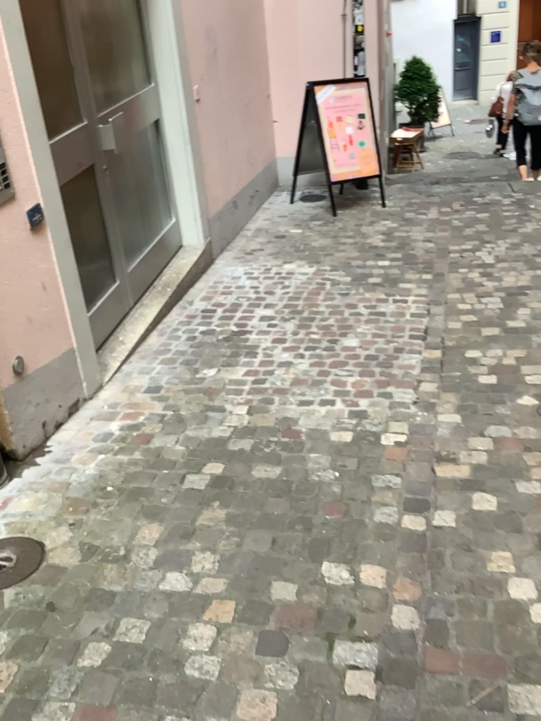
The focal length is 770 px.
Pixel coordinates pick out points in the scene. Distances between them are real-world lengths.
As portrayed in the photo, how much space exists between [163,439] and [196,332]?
1.25 metres

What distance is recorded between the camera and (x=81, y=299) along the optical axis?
390 centimetres

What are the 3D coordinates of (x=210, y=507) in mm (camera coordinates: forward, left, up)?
(2647, 205, -499)

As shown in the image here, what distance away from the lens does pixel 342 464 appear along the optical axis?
9.46ft

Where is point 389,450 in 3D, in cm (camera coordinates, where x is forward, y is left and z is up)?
(296, -46, -34)

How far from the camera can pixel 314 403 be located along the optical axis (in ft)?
11.1

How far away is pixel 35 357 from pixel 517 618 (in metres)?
2.07

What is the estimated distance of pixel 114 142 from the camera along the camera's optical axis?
434 cm

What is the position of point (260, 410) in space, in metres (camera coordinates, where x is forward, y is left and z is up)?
(3.36, 0.04, -0.22)

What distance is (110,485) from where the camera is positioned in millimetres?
2818

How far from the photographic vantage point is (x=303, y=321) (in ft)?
14.3

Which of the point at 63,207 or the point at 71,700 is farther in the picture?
the point at 63,207

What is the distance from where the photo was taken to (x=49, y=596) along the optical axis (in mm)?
2246

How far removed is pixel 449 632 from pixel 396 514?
1.81ft

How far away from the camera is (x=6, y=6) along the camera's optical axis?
9.14 feet

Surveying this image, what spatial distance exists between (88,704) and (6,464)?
127 cm

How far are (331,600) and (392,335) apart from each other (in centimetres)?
211

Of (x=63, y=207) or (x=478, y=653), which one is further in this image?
(x=63, y=207)

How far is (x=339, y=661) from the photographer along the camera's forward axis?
1967mm

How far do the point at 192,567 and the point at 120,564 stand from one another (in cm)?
22
